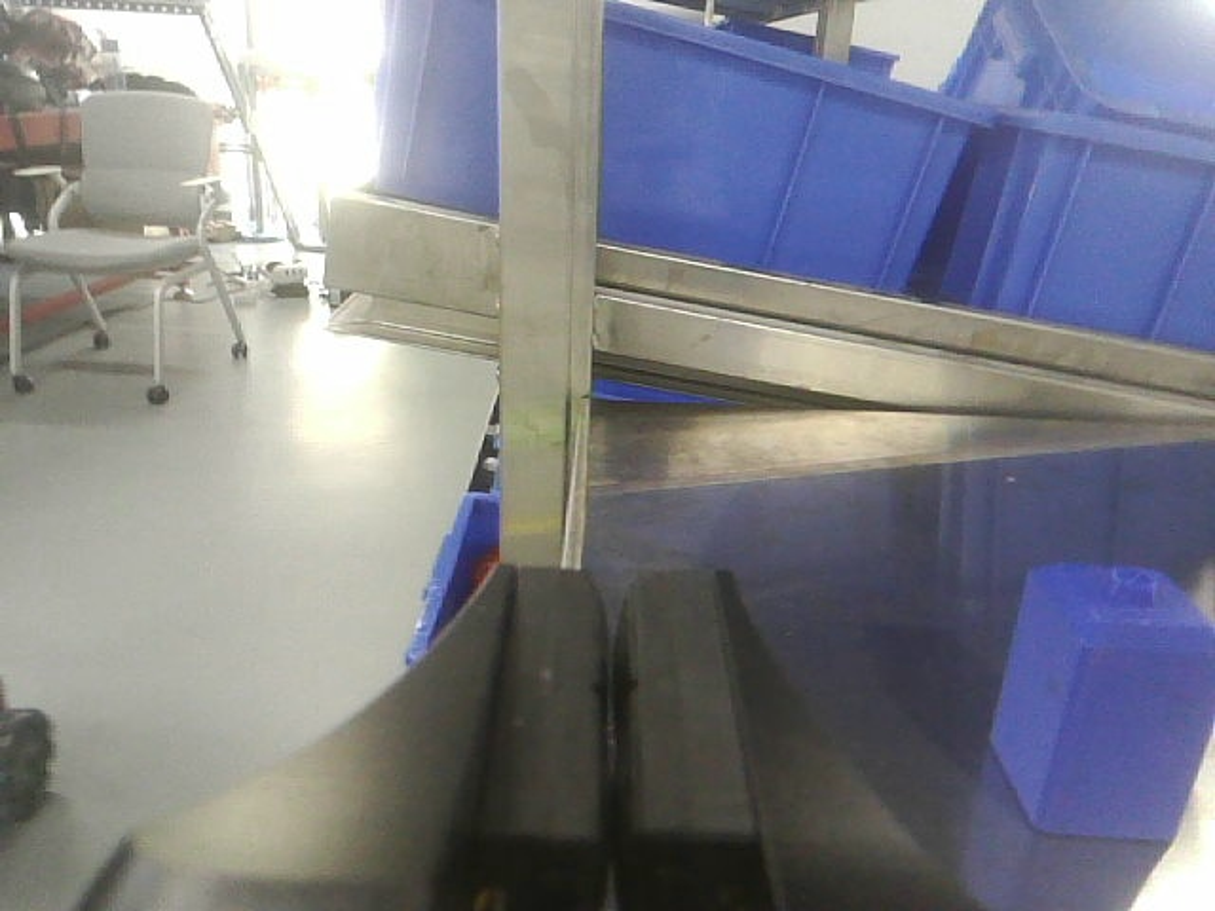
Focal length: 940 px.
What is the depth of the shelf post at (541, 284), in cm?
59.4
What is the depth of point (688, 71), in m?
0.673
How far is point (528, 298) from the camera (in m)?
0.598
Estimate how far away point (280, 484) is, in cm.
181.6
